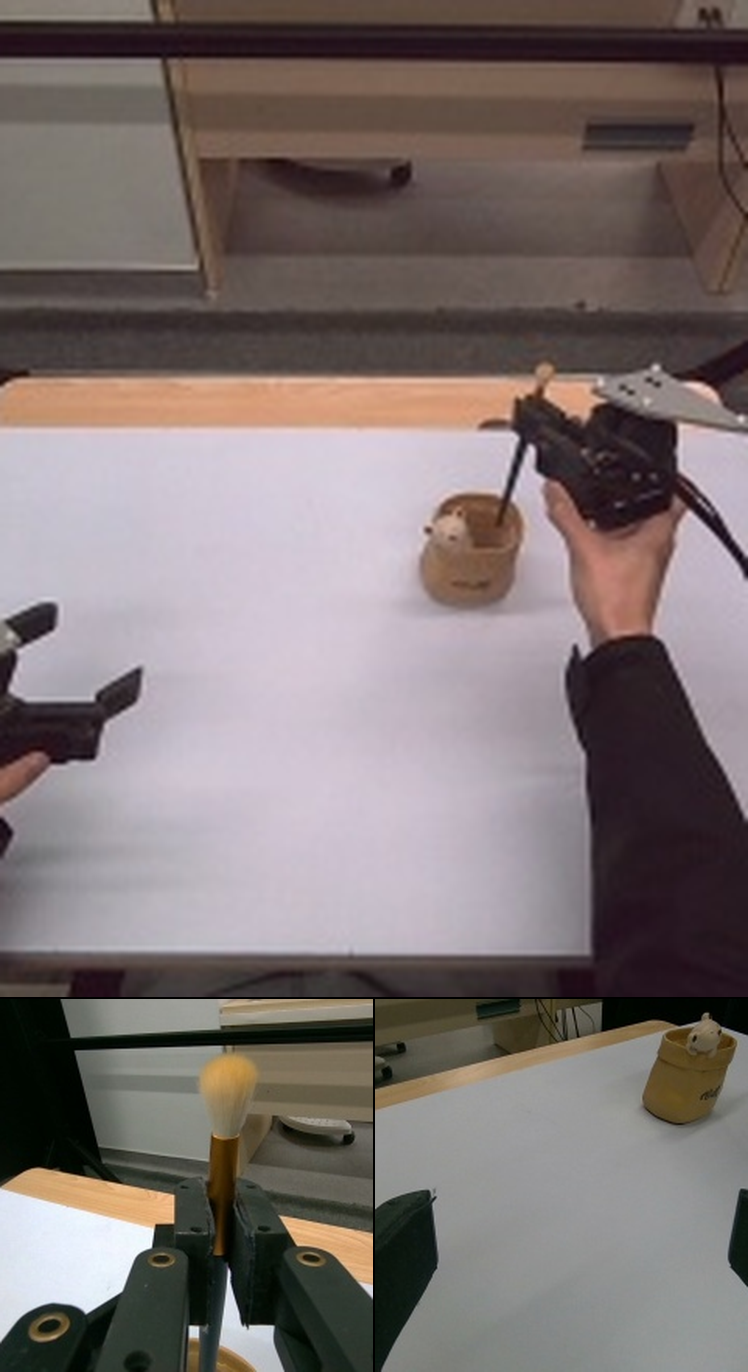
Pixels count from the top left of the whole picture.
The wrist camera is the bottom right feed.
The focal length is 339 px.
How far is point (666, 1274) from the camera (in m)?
0.223
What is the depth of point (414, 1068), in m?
1.821
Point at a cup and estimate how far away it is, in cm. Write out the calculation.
Pixel: (688, 1074)
Edge pixels: (655, 1062), (720, 1086)
Span in pixels = sqrt((720 - 655)^2 + (1086 - 1062)^2) = 69 px
Physical span ≈ 7.1 cm
Depth = focal length * physical span / span in pixels = 339 * 7.1 / 69 = 34.9 cm
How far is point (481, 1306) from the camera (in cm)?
20.4
